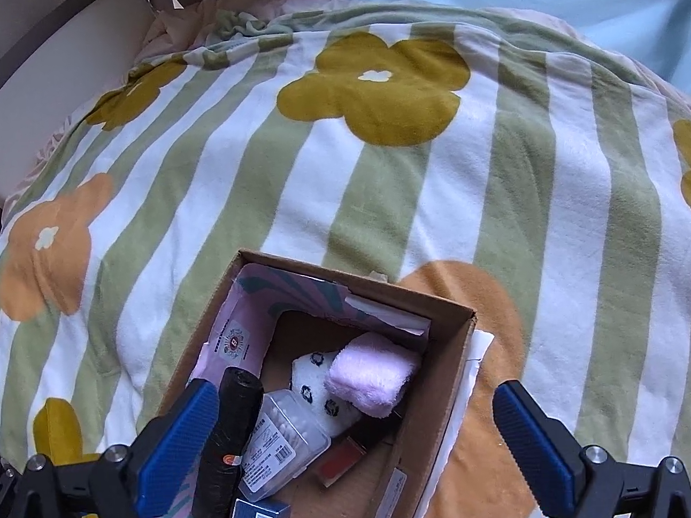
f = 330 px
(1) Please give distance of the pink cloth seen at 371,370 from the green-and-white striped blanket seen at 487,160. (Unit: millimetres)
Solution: 246
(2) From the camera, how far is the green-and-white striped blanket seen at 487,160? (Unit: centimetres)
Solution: 30.3
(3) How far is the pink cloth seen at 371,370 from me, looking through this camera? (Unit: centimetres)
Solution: 21.0
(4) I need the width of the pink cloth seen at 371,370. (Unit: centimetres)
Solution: 5.0
